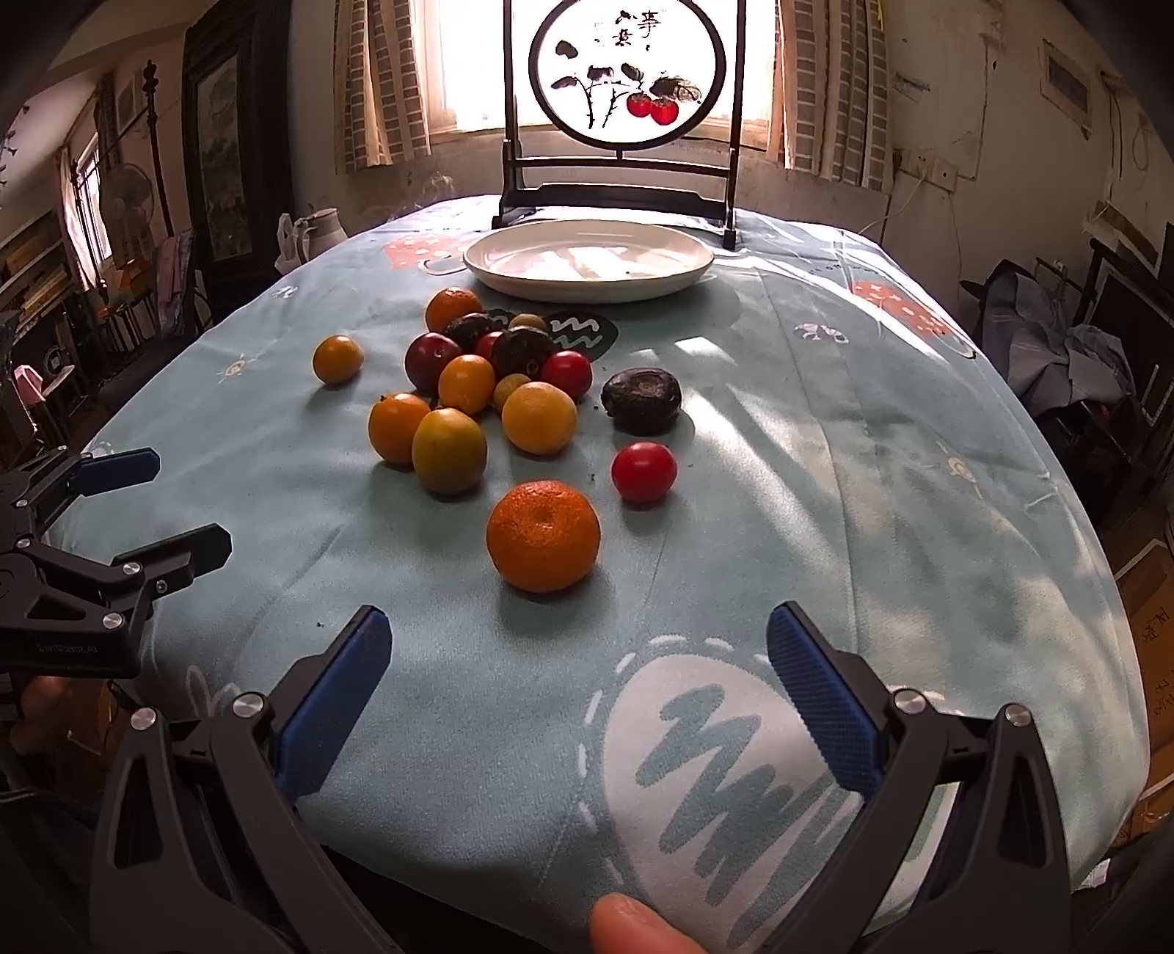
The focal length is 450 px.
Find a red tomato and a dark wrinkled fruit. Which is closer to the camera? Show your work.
Red tomato: pixel (642, 468), depth ≈ 20.2 cm
Dark wrinkled fruit: pixel (642, 398), depth ≈ 24.4 cm
Compare the depths: 20.2 < 24.4
Closer to the camera: red tomato
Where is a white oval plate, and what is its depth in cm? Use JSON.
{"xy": [585, 260], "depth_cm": 45.8}
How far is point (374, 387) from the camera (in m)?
0.294
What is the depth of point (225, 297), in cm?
136.9
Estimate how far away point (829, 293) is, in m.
0.398
